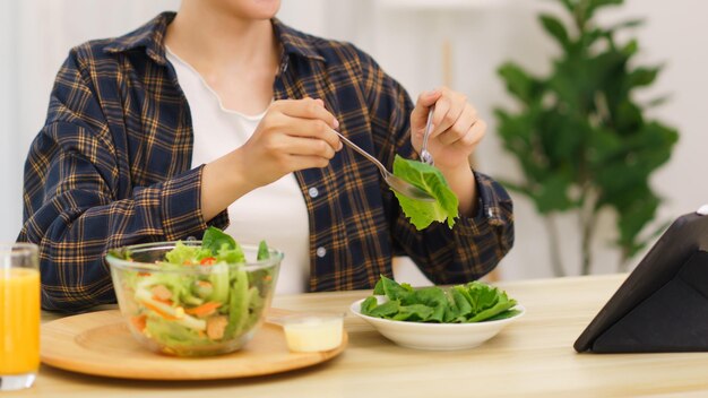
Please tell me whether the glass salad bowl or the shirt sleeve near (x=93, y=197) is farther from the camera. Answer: The shirt sleeve
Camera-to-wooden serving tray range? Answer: 157 cm
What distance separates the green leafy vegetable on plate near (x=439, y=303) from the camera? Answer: 174 cm
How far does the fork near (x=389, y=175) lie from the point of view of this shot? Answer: 185 cm
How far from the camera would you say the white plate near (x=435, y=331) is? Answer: 169 cm
